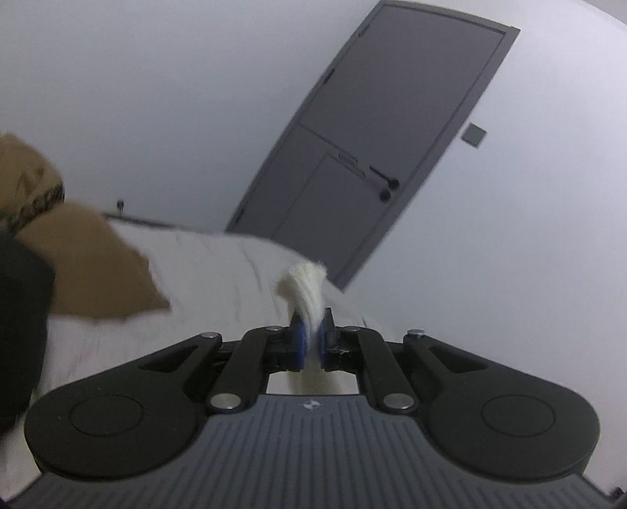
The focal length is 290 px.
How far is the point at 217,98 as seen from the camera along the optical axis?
5.213ft

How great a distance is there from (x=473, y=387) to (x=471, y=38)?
1897 mm

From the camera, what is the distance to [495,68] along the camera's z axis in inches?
45.12

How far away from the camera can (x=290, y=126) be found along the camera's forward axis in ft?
6.656

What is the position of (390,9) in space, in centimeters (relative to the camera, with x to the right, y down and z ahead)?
(51.6, -176.0, 160.3)

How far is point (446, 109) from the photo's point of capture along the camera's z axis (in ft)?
4.339

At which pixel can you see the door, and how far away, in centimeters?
[376,144], 157.0 centimeters

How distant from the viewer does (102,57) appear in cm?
101.5

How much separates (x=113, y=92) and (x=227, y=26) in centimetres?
75.6

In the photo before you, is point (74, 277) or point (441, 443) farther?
point (74, 277)

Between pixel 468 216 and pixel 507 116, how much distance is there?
1.830ft

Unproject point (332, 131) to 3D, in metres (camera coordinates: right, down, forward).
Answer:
(0.076, -0.746, 1.779)

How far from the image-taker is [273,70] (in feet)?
5.459

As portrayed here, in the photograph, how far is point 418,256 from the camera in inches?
52.32

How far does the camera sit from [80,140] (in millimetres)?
1228

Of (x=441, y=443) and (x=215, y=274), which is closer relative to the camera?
(x=441, y=443)

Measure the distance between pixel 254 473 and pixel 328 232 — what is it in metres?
1.640

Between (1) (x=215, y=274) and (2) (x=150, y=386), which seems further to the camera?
(1) (x=215, y=274)
